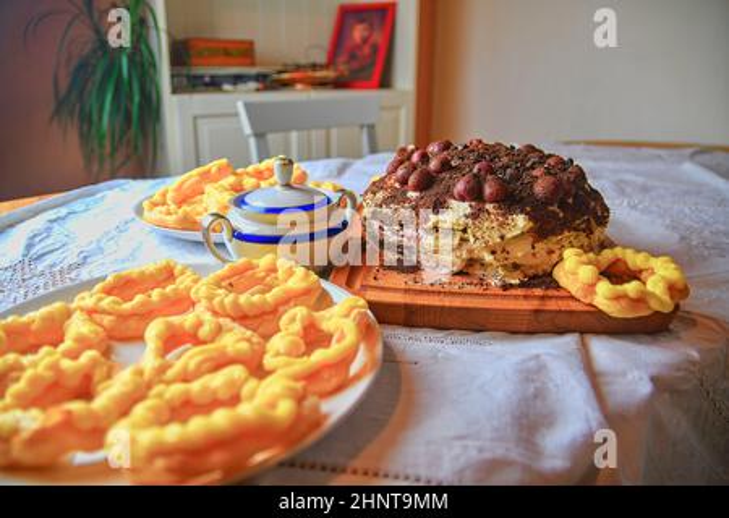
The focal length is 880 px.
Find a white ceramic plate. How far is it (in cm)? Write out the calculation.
Pixel: (172, 230)
Edge pixels: (135, 214), (221, 243)
Size in the image = sqrt((221 - 135)**2 + (243 - 214)**2) = 91 px
Real size ~ 9.0 cm
Distance = focal length * real size / size in the image = 880 * 9.0 / 91 = 87.0 cm
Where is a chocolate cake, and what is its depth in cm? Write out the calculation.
Pixel: (483, 211)
Edge pixels: (363, 204), (606, 214)
Size in the image = sqrt((606 - 363)**2 + (214 - 204)**2) = 243 px
Real size ~ 21.1 cm
Distance = focal length * real size / size in the image = 880 * 21.1 / 243 = 76.4 cm
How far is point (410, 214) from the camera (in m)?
0.78
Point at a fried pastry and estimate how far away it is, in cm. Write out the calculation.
Pixel: (138, 298)
Edge pixels: (80, 309), (198, 277)
Size in the image = sqrt((198 - 80)**2 + (309 - 277)**2) = 122 px
Real size ~ 9.3 cm
Distance = focal length * real size / size in the image = 880 * 9.3 / 122 = 67.1 cm
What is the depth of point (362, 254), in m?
0.82
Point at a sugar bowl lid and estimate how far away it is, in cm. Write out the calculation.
Pixel: (282, 195)
Edge pixels: (232, 201), (334, 199)
Size in the image = sqrt((334 - 232)**2 + (201 - 199)**2) = 102 px
Real size ~ 8.9 cm
Distance = focal length * real size / size in the image = 880 * 8.9 / 102 = 76.8 cm
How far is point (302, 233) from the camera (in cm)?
75.0
